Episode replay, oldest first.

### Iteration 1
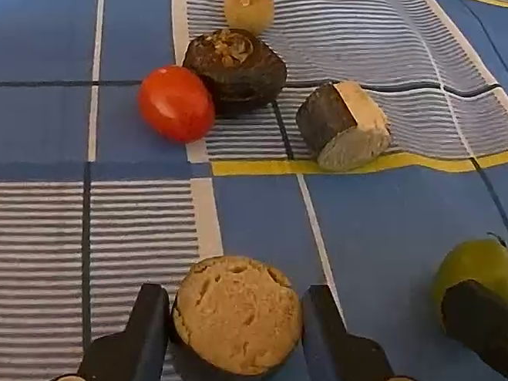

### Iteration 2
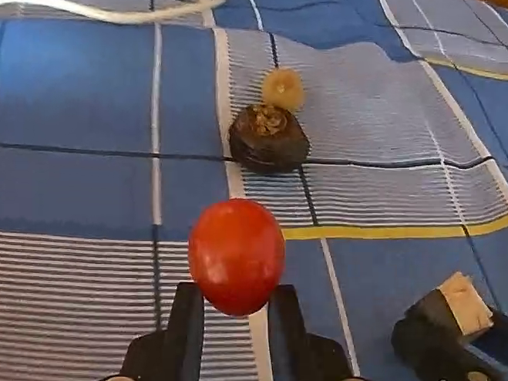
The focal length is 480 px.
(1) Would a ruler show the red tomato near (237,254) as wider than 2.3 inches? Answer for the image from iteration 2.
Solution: No
